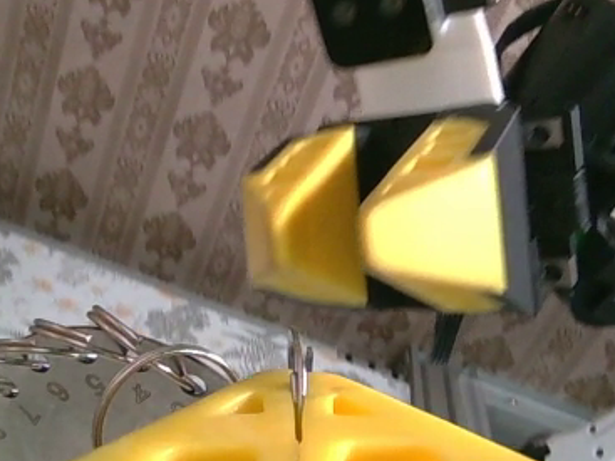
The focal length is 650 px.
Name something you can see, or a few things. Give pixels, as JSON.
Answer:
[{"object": "keyring", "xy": [29, 408]}]

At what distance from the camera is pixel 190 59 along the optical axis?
691 millimetres

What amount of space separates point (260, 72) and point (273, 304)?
29.7cm

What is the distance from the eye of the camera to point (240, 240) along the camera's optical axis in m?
0.795

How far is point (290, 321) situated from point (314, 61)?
0.335 meters

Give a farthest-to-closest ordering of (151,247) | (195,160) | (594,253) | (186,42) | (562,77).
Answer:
(151,247)
(195,160)
(186,42)
(594,253)
(562,77)

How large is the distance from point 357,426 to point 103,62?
69.9 cm

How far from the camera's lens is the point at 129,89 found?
2.344 feet

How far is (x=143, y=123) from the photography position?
2.402 feet

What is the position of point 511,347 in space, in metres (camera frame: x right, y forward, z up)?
(0.252, 0.831, -0.143)

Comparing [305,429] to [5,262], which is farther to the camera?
[5,262]

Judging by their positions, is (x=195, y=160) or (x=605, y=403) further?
(x=605, y=403)

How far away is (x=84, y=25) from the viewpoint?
2.244 ft

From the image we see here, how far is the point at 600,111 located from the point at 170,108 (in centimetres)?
53.8

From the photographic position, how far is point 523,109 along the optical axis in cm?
27.3

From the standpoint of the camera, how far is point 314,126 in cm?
71.6

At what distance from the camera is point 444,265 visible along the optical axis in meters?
0.158

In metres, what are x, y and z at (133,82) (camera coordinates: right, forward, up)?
(-0.195, 0.710, 0.164)
